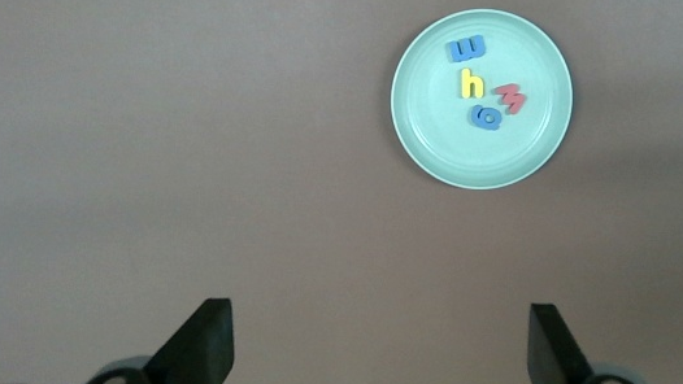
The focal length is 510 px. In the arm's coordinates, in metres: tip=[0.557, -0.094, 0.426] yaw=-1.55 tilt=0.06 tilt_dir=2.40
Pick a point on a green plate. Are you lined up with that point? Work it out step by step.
Green plate: at (435, 132)
Going straight down, the gripper lands at: (420, 143)
Offset right in the picture ≈ 0.018 m
Offset up in the picture ≈ 0.011 m
Picture right, in the arm's axes = (cos(yaw), sin(yaw)) = (cos(-1.55), sin(-1.55)) = (0.021, -1.000)
Picture up, in the arm's axes = (-sin(yaw), cos(yaw)) = (1.000, 0.021)
Move = offset right · picture right + offset up · picture up = 0.018 · (0.021, -1.000) + 0.011 · (1.000, 0.021) = (0.011, -0.018) m
Goal = tip + move = (0.557, -0.094) + (0.011, -0.018) = (0.568, -0.112) m
Length of the move = √(0.011² + (-0.018)²) = 0.021 m
Lined up (within 0.02 m)? 0.021 ≥ 0.02, so no
